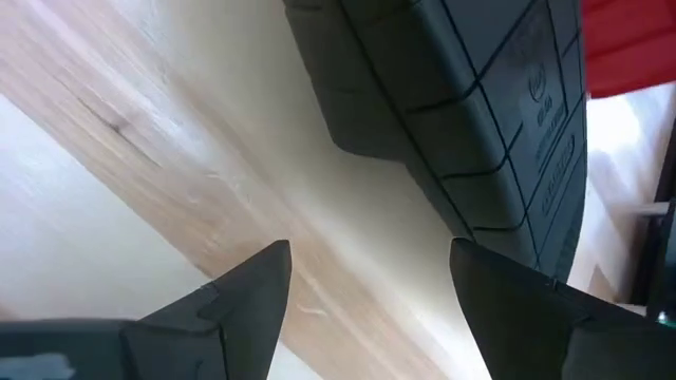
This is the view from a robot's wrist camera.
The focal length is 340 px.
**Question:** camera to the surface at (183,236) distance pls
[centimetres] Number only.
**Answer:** 10.3

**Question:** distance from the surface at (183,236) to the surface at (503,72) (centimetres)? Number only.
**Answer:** 10.3

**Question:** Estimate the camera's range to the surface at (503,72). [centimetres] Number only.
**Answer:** 9.2

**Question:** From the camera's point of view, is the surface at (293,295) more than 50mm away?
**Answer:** yep

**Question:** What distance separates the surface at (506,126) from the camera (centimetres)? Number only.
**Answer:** 9.6

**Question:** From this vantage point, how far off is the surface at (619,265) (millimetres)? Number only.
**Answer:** 261

